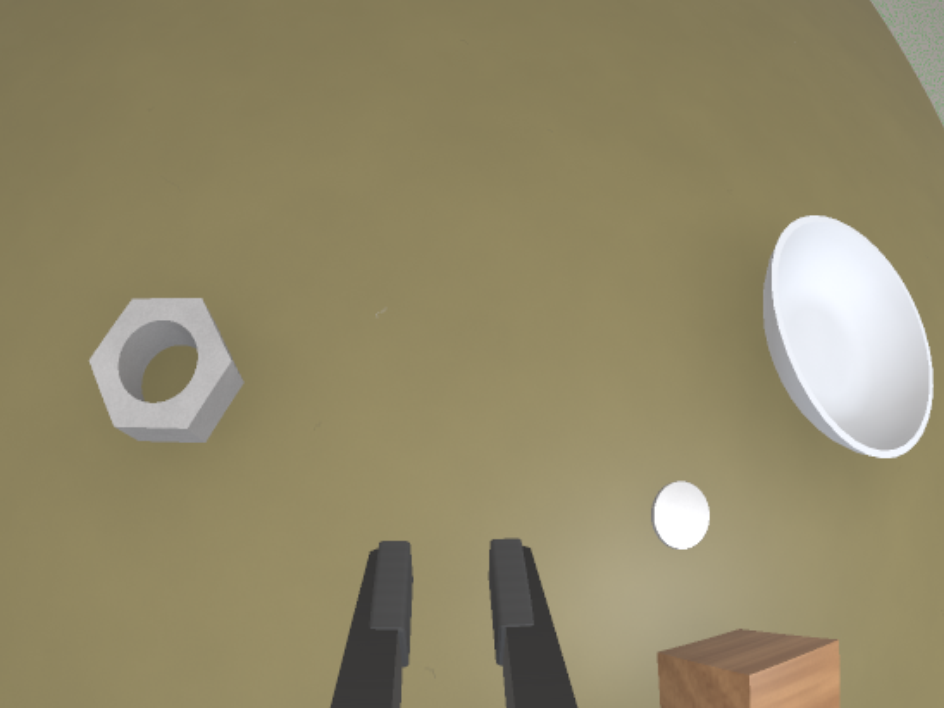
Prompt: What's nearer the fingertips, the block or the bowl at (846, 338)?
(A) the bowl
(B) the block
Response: B

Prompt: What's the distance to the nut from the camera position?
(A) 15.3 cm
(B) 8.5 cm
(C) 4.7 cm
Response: A

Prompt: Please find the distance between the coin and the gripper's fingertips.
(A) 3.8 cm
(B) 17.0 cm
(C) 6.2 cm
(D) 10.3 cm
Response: D

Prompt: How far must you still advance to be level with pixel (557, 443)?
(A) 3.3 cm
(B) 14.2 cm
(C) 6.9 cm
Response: C

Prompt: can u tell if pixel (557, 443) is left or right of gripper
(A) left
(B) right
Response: B

